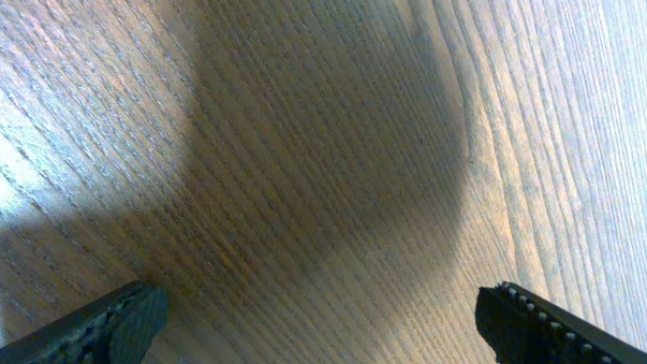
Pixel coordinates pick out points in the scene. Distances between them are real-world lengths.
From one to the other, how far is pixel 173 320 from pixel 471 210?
13.4 centimetres

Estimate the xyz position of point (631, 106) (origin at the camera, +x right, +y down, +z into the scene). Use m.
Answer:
(0.214, -0.052, 0.239)

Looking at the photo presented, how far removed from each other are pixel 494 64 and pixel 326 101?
9.3 cm

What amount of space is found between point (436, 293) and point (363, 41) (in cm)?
11.5

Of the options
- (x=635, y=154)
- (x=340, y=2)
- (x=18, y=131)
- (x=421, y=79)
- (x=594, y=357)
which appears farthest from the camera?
(x=635, y=154)

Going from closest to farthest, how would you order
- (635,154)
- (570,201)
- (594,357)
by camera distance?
(594,357)
(570,201)
(635,154)

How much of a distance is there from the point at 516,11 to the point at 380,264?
138mm

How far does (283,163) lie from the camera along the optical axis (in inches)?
4.57

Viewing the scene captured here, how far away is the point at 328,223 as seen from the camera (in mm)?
128

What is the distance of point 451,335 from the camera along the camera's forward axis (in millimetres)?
169

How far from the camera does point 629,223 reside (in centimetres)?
25.9

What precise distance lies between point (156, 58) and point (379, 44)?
77 mm

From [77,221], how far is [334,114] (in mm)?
83

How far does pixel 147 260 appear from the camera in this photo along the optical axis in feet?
0.325

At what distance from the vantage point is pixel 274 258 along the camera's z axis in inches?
4.66

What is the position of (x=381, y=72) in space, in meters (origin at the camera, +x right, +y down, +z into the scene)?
(0.022, -0.041, 0.131)

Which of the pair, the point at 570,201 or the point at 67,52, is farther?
the point at 570,201

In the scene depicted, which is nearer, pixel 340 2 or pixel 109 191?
pixel 109 191

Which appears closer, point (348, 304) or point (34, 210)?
point (34, 210)

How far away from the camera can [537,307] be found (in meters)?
0.076

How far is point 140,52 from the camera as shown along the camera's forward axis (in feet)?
0.302

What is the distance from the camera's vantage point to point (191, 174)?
0.102 meters

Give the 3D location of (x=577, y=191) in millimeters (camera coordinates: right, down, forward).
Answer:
(159, 6, 215)
